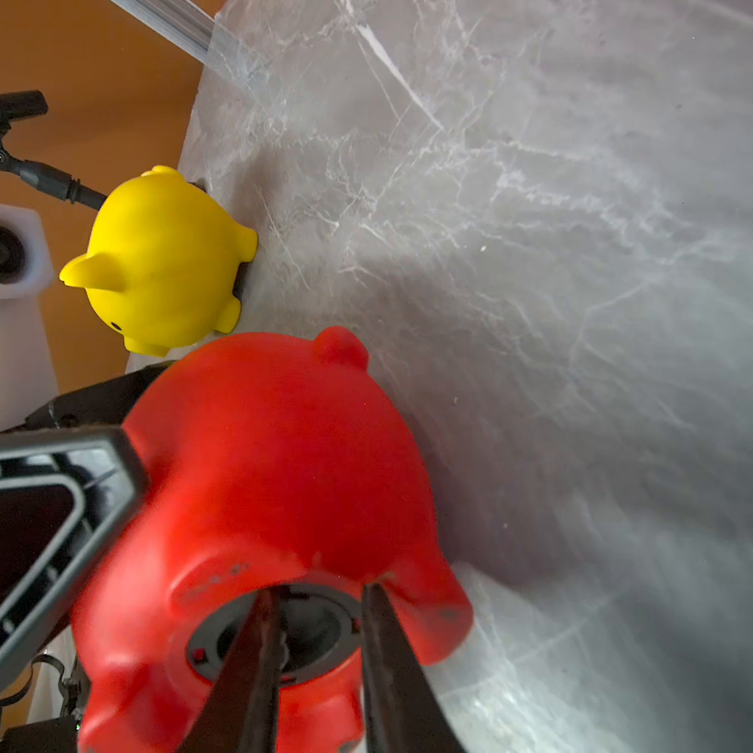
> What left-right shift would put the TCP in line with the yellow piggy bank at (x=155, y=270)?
My estimate is 10.5cm to the left.
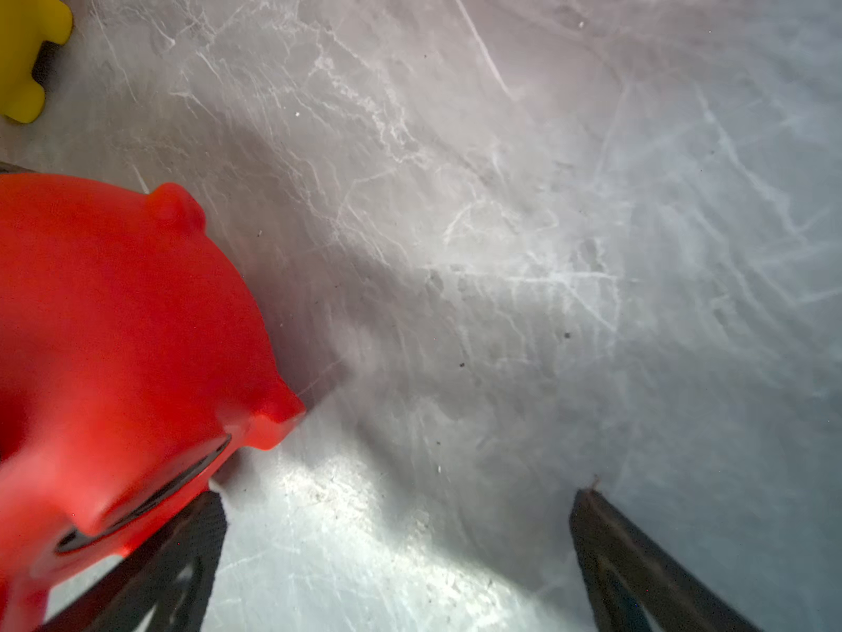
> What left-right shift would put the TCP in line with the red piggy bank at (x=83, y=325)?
My estimate is 6.5cm to the left.
